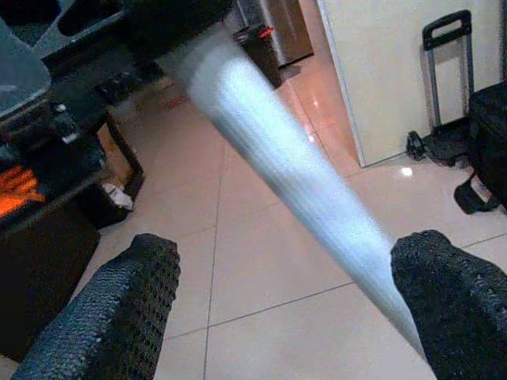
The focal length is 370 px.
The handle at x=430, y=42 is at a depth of 112.3cm.
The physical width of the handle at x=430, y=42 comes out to 7.3cm.
